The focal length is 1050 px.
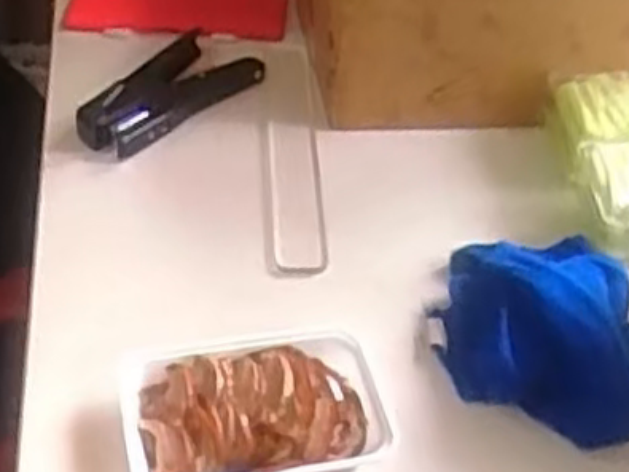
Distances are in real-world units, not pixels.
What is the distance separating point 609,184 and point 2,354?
2.720 feet

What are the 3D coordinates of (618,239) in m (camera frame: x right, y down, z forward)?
(0.215, 0.004, 0.772)

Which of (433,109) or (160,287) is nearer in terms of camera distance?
(160,287)

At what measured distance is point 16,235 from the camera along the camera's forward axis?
3.726 ft

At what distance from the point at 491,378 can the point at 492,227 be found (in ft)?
0.589

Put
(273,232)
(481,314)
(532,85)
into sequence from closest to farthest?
(481,314) < (273,232) < (532,85)

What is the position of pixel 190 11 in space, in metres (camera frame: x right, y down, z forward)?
(-0.120, -0.213, 1.029)

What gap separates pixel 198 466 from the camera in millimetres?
626

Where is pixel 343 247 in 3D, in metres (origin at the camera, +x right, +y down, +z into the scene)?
(0.021, 0.010, 0.803)

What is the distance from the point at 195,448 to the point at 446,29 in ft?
1.311

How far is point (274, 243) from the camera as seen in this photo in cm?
78.3

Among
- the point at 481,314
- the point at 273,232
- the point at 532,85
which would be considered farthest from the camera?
the point at 532,85

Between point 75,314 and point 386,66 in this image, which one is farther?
point 386,66

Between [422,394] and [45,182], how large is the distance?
0.356 metres

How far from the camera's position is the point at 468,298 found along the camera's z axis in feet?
2.391

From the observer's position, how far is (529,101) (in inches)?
35.44

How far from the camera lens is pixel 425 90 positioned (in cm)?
88.7

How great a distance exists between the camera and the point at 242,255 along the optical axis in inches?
30.39

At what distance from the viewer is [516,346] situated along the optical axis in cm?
67.5

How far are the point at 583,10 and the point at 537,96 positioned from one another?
0.082 m

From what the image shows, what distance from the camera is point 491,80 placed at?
886mm

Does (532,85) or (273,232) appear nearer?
(273,232)

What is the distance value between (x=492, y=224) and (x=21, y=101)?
1.639ft
